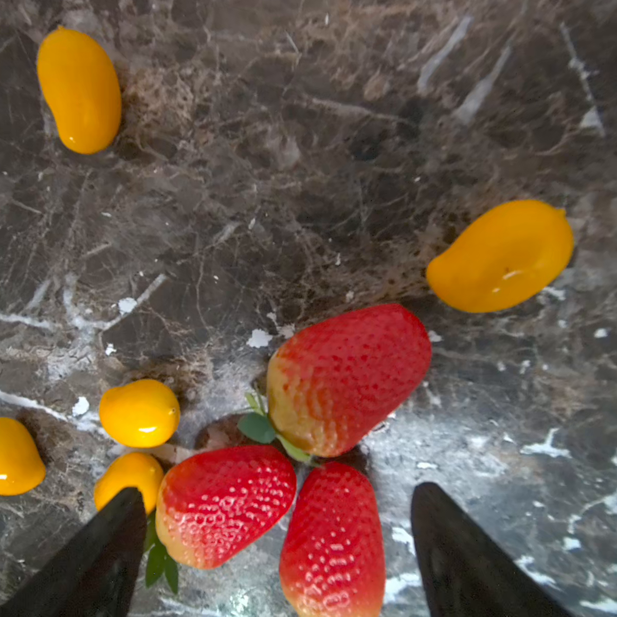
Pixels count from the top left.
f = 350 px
With the camera looking straight north, which compass direction, west or east, leads from the green leaf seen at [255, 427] toward the oval yellow fruit seen at [76, 73]? Answer: West.
If I poke the right side of the oval yellow fruit seen at [76, 73], as seen in the image, does it move closer to the green leaf? Answer: No.
